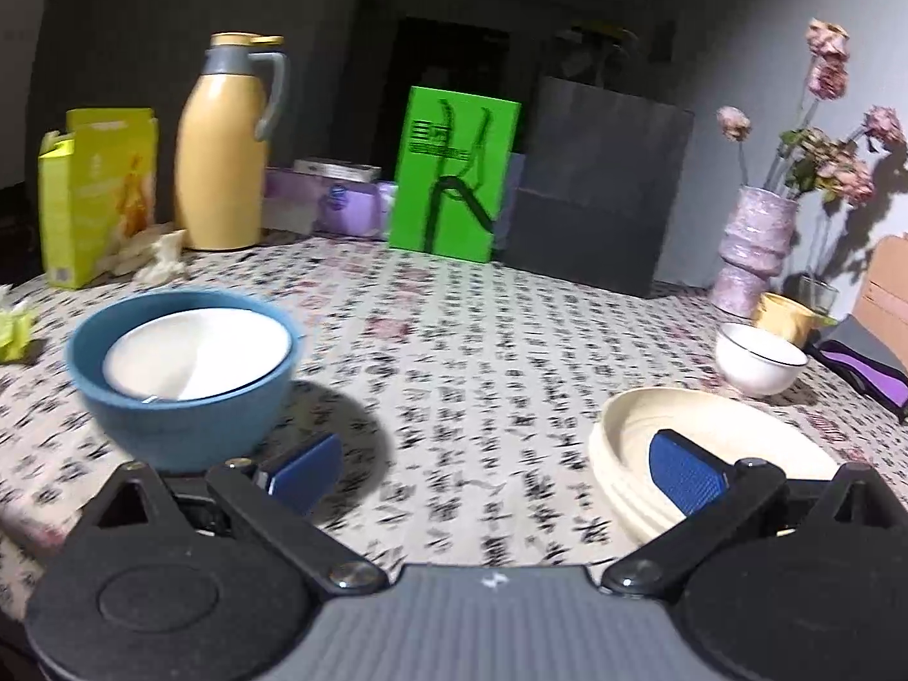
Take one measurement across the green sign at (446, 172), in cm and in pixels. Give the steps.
Physical size ≈ 17.8 cm
Endpoints: (397, 164), (503, 183)
Size in the image = √((503 - 397)² + (183 - 164)²) = 108 px
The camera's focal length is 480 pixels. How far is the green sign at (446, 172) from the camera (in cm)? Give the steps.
Distance = focal length · physical size / size in the image = 480 · 17.8 / 108 = 79.1 cm
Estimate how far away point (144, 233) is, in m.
0.51
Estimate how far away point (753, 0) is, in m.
1.38
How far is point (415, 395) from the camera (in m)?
0.38
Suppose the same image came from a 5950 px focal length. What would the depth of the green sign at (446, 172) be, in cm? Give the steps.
Distance = focal length · physical size / size in the image = 5950 · 17.8 / 108 = 980.6 cm
